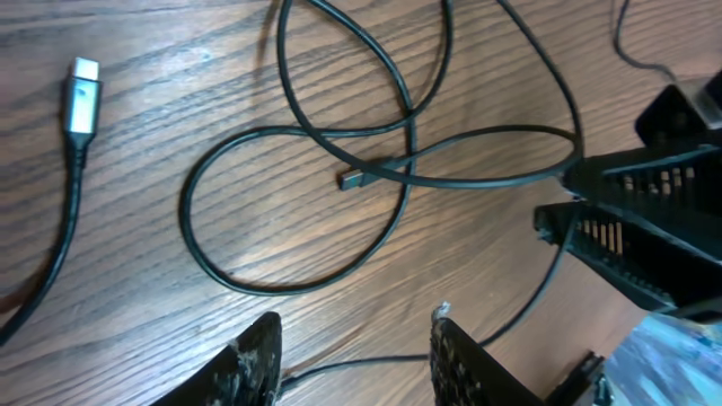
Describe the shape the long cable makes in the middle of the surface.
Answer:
It curves into several overlapping loops.
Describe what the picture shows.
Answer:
Dark cables with metal-tipped connectors lie on a wood-grain surface, with black gripper fingers at the bottom and a black ribbed device holding a cable on the right.
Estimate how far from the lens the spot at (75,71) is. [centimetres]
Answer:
Approximately 13.7 centimeters.
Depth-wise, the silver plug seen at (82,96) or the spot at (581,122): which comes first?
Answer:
The silver plug seen at (82,96).
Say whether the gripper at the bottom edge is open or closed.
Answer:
It is open.
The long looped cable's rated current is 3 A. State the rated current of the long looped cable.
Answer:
The long looped cable is rated for 3 A.
